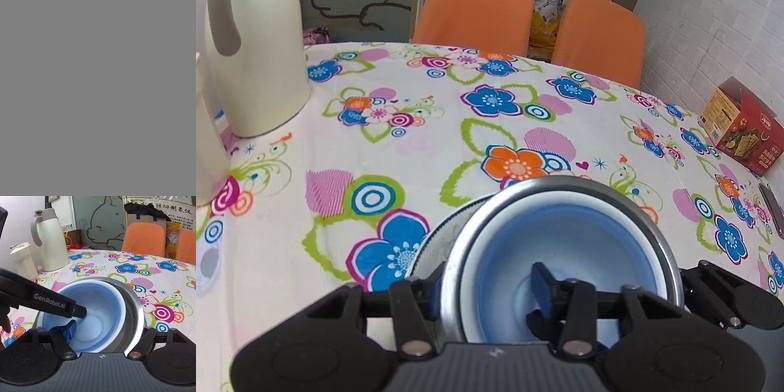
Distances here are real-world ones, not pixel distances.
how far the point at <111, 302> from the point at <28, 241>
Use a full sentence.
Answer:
The point at <28, 241> lies at a distance from the point at <111, 302> of about 0.644 m.
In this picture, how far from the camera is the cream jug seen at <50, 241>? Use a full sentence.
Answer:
The range from the camera to the cream jug seen at <50, 241> is 0.359 m.
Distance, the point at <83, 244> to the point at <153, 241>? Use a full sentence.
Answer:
The point at <83, 244> and the point at <153, 241> sit about 1.252 m from each other.
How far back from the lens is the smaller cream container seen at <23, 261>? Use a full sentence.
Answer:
In camera coordinates, the smaller cream container seen at <23, 261> has a depth of 0.314 m.
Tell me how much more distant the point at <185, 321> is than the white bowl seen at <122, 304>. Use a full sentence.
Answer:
With the white bowl seen at <122, 304> set to zero depth, the point at <185, 321> sits at 0.053 m.
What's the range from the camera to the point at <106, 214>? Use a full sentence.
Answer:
Along the camera's viewing axis, the point at <106, 214> is 1.248 m out.
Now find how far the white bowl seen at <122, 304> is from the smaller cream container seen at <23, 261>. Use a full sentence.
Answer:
The smaller cream container seen at <23, 261> and the white bowl seen at <122, 304> sit about 0.367 m from each other.
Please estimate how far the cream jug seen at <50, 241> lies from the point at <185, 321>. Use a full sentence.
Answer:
Measured point to point, the cream jug seen at <50, 241> and the point at <185, 321> are 0.469 m apart.
